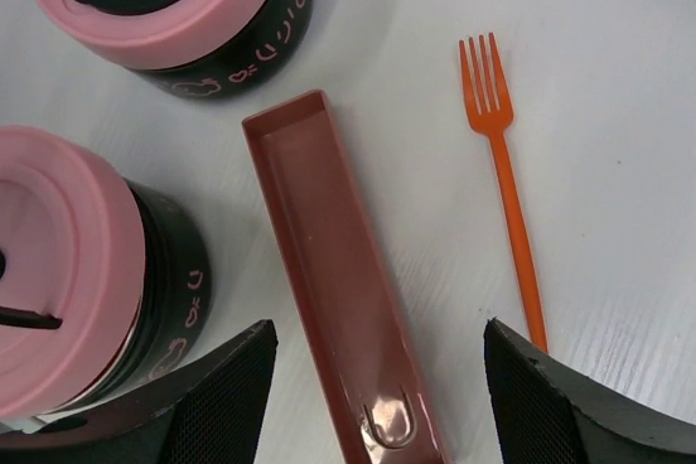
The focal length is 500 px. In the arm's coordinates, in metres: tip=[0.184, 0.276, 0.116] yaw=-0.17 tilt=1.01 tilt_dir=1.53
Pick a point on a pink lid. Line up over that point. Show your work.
Pink lid: pixel (63, 216)
Going straight down, the gripper lands at: (418, 327)
Gap right in the picture ≈ -0.132 m
Gap up in the picture ≈ 0.042 m
Picture right, in the arm's axes = (cos(yaw), sin(yaw)) = (cos(-0.17), sin(-0.17)) = (0.986, -0.169)
Picture up, in the arm's axes = (-sin(yaw), cos(yaw)) = (0.169, 0.986)
Move = gap right × picture right + gap up × picture up = -0.132 × (0.986, -0.169) + 0.042 × (0.169, 0.986) = (-0.123, 0.064) m
Target = tip + move = (0.184, 0.276) + (-0.123, 0.064) = (0.061, 0.340) m
Distance to move = √((-0.123)² + 0.064²) = 0.139 m
Lined up to begin with (within 0.02 m)? 0.139 ≥ 0.02, so no
